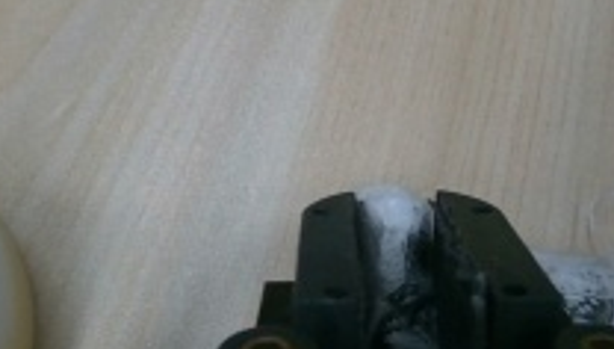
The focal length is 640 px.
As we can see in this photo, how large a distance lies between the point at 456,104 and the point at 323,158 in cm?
2.9

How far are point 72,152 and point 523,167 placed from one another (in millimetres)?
86

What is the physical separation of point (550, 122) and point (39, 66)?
0.10 metres

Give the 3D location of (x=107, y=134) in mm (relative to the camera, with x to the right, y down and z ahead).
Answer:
(-38, -7, 125)

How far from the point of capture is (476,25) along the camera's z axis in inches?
5.23

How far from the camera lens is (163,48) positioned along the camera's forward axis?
132 mm

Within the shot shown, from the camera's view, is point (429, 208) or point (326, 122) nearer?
point (429, 208)

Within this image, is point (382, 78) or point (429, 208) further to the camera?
point (382, 78)

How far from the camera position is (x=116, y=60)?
131 mm

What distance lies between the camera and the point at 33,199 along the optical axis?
0.12 metres

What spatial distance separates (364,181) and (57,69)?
0.07 metres

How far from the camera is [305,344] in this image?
6.7cm

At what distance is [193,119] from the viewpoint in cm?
12.6

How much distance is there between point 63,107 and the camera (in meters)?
0.13

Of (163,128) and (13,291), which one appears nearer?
(13,291)

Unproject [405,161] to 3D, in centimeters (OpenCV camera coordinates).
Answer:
(1.9, -0.2, 12.2)

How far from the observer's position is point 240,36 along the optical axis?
5.23 inches

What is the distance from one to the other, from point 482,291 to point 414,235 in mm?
22

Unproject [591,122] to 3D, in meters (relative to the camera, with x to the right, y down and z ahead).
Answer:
(0.057, -0.010, 0.124)

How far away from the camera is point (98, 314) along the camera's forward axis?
11.3 centimetres
